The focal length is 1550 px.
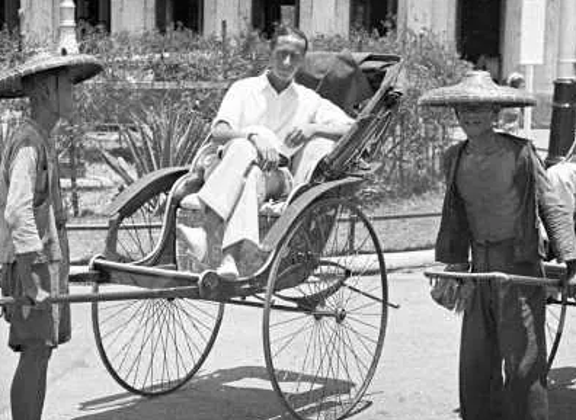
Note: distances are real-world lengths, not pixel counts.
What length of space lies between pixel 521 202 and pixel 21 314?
229 cm

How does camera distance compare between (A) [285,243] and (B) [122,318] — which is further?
(B) [122,318]

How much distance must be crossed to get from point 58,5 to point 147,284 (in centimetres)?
3195

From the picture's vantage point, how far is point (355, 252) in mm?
8802

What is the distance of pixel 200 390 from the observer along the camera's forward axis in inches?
343

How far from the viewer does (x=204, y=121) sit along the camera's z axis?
14931 mm

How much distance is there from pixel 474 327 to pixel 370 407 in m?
1.38

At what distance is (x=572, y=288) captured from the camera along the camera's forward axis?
7.08m

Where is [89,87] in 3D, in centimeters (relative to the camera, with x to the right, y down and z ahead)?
(-201, -123, 1579)

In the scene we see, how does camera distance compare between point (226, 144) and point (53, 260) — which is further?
point (226, 144)

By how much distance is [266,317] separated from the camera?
747cm

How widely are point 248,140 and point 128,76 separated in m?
8.51

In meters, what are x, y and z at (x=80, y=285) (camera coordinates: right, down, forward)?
(-1.60, 0.58, 11.98)

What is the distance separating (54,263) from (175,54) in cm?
1065

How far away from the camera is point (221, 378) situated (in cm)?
902

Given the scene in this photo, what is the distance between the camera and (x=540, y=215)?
23.1 feet

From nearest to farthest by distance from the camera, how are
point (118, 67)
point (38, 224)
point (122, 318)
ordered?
point (38, 224) → point (122, 318) → point (118, 67)

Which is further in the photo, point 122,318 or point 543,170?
point 122,318

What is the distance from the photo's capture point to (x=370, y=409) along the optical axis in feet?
27.3

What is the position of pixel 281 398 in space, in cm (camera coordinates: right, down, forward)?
(-3, 93, 759)

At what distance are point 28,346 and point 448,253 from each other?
197 cm

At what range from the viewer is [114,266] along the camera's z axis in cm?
776

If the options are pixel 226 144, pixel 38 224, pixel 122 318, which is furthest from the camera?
pixel 122 318
